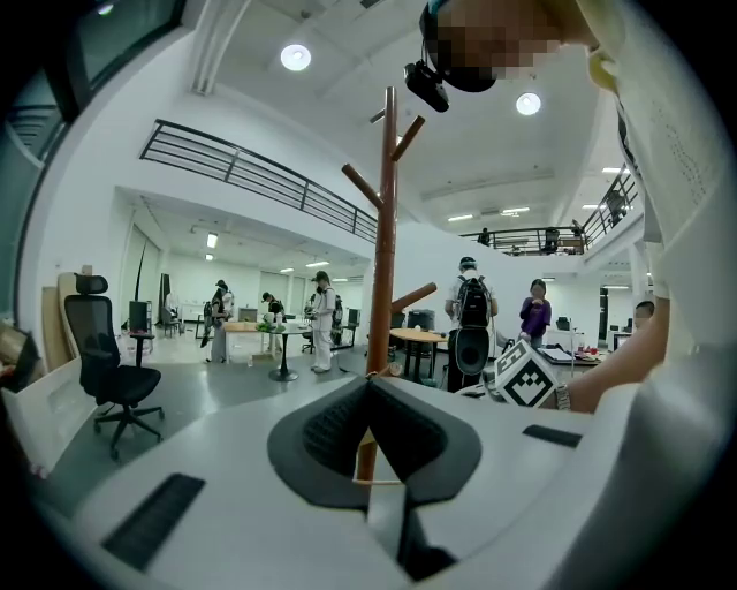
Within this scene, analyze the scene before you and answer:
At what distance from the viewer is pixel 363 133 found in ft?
11.577

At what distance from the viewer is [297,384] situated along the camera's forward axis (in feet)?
7.453

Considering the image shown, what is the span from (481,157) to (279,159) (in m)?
5.095

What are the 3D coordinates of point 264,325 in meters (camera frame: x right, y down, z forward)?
(-1.361, 0.452, 2.086)

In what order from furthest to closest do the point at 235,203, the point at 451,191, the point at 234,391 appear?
the point at 451,191, the point at 235,203, the point at 234,391

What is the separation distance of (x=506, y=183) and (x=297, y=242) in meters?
6.364

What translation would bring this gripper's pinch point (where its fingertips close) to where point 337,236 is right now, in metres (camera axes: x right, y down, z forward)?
(-0.733, -1.408, 4.059)

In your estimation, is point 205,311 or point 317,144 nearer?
point 205,311

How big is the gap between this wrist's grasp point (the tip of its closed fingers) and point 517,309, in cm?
463.0

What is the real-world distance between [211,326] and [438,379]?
4412 millimetres

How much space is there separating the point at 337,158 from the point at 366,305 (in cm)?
445.3

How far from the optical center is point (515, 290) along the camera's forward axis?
3311 mm

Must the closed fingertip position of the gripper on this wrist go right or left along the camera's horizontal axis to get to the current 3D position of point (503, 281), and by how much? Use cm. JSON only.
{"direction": "right", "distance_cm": 322.0}

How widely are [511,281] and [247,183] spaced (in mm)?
6011

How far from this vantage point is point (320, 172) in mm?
3912

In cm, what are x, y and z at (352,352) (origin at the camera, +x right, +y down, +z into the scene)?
(-37.1, 156.9, 434.7)

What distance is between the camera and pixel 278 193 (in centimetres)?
300.3

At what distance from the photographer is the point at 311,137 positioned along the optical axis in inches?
138.77

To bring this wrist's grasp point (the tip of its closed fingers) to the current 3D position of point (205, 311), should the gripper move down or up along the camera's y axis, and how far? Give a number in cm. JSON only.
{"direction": "down", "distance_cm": 35.4}

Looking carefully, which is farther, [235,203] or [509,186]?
[509,186]

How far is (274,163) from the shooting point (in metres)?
2.916

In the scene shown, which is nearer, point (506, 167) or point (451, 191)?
point (506, 167)

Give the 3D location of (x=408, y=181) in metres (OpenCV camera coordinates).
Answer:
(1.346, -3.622, 5.099)

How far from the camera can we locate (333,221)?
14.215 ft

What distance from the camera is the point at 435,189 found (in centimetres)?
522.5

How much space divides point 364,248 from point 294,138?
3.435m

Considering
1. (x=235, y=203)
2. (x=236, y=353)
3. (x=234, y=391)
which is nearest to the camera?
(x=234, y=391)
